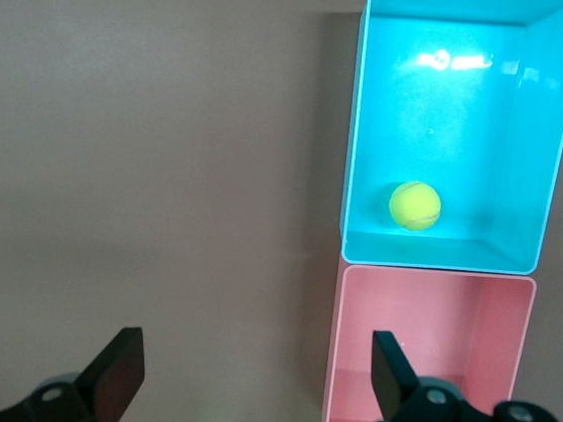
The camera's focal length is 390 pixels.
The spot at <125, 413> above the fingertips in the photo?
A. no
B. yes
A
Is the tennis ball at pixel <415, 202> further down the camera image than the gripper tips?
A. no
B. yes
A
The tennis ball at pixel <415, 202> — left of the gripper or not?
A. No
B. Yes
A
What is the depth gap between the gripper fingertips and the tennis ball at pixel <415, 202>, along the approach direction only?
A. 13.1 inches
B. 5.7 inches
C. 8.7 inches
A
